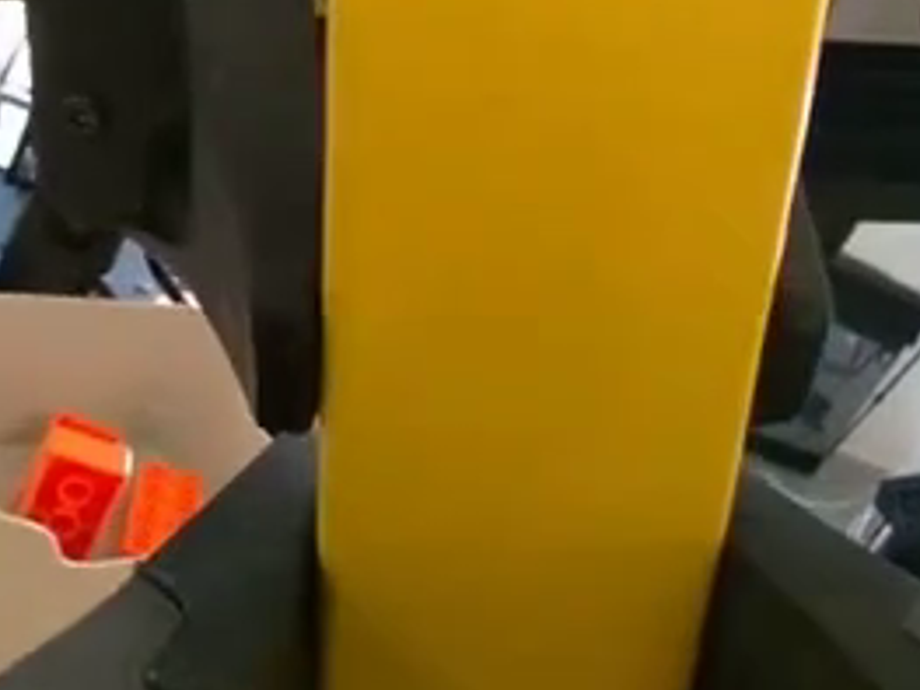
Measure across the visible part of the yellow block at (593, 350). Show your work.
Real size ≈ 2.8 cm
Edge pixels: (331, 338), (754, 358)
Size in pixels = √((754 − 331)² + (358 − 338)²) = 423 px
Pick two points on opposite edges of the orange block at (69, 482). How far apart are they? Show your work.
Real size ≈ 3.7 cm
Edge pixels: (31, 464), (112, 504)
Size in pixels = √((112 − 31)² + (504 − 464)²) = 90 px
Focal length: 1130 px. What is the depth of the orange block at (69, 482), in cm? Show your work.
Distance = focal length × real size ÷ size in pixels = 1130 × 3.7 ÷ 90 = 46.5 cm
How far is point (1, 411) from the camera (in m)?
0.516
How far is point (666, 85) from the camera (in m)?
0.069
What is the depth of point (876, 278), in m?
3.458
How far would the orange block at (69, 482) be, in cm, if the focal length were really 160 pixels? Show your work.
Distance = focal length × real size ÷ size in pixels = 160 × 3.7 ÷ 90 = 6.6 cm
